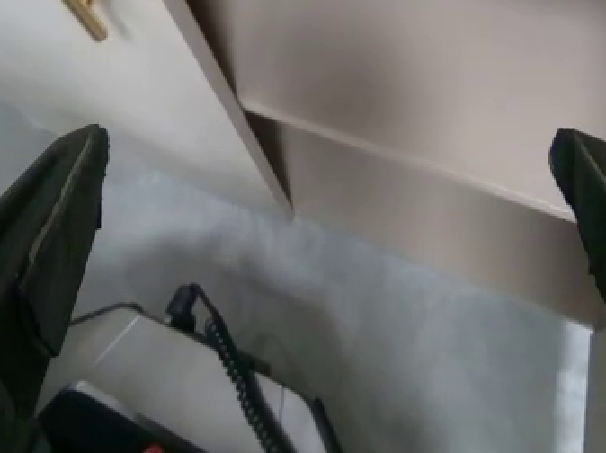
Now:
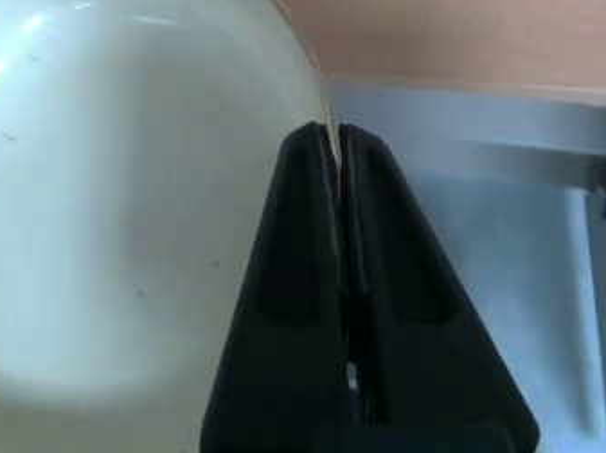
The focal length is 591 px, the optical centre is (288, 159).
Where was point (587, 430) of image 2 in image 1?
out of view
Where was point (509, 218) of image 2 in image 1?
[489, 343]
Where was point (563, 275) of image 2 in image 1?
[537, 430]
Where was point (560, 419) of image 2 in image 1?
out of view
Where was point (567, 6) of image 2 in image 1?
out of view
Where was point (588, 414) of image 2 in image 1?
out of view
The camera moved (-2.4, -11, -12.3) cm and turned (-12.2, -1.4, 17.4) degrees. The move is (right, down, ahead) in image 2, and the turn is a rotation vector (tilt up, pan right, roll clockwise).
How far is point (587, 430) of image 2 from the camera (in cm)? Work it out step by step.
In image 1: out of view, so can't triangulate
Estimated depth ≈ 87.8 cm
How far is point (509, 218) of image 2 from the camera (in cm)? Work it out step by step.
In image 1: (489, 343)
Lens distortion: small
Without the rotation = (489, 343) rotated by (12.2, 1.4, -17.4) degrees = (525, 147)
Disparity in y = 147 - 218 = -71 px
Pixels from centre = 147 - 159 = -12 px
Depth = (focal length * move down - pixels from centre * move ahead) / disparity = (591 * (-11) - (-12) * (-12.3)) / (-71) = (-6501 - 147.6) / (-71) = -6648.6 / (-71) = 93.6 cm
